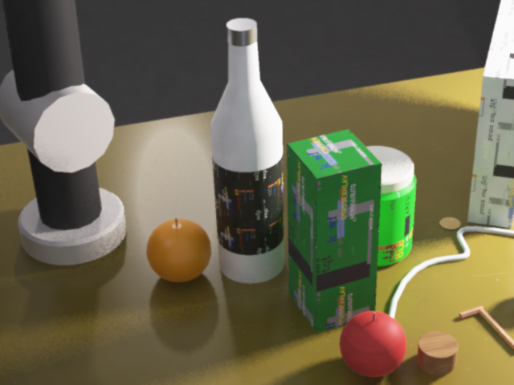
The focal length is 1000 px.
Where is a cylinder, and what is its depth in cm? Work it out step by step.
Position in the image: (437, 353)
Endpoints: (435, 374), (439, 331)
Span in the image = sqrt((439 - 435)**2 + (374 - 331)**2) = 43 px
True span ~ 4.4 cm
Distance from the camera = focal length * true span / span in the image = 1000 * 4.4 / 43 = 102.3 cm
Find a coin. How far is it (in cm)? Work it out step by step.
Position in the image: (450, 224)
Endpoints: (439, 223), (460, 223)
Span in the image = 460 - 439 = 21 px
True span ~ 2.5 cm
Distance from the camera = focal length * true span / span in the image = 1000 * 2.5 / 21 = 119.0 cm
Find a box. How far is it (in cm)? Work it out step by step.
Position in the image: (332, 227)
Endpoints: (334, 132), (334, 326)
Span in the image = 326 - 132 = 194 px
True span ~ 20.9 cm
Distance from the camera = focal length * true span / span in the image = 1000 * 20.9 / 194 = 107.7 cm
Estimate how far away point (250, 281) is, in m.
1.132
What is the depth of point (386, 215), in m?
1.105
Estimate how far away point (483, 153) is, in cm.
116.0
